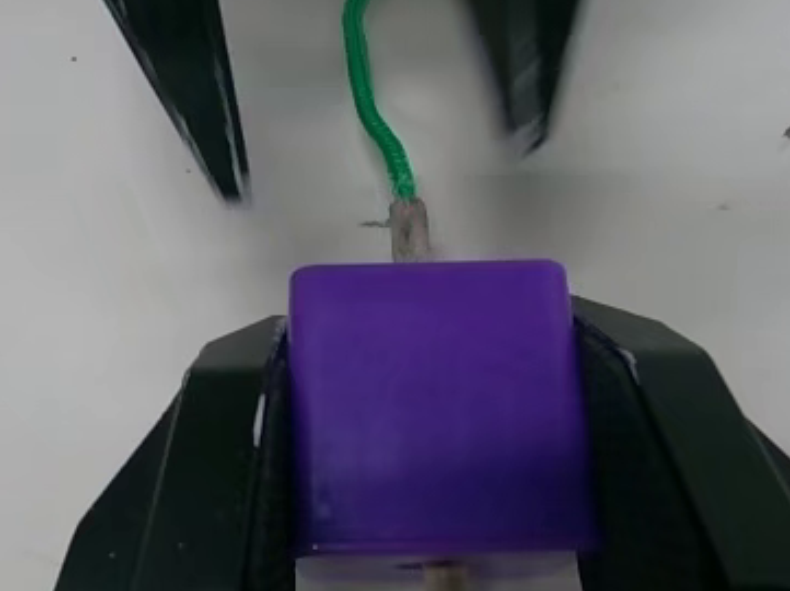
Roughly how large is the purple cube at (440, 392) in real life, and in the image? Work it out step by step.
Actual size ~ 2.8 cm
Edges: (434, 262), (448, 560)
Size in pixels = sqrt((448 - 434)**2 + (560 - 262)**2) = 298 px
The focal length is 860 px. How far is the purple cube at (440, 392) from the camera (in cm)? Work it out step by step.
Depth = focal length * actual size / size in pixels = 860 * 2.8 / 298 = 8.1 cm
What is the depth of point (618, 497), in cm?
7.3
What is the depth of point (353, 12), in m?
0.134
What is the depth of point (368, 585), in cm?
9.7
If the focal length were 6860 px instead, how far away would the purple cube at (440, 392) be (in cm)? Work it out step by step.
Depth = focal length * actual size / size in pixels = 6860 * 2.8 / 298 = 64.5 cm
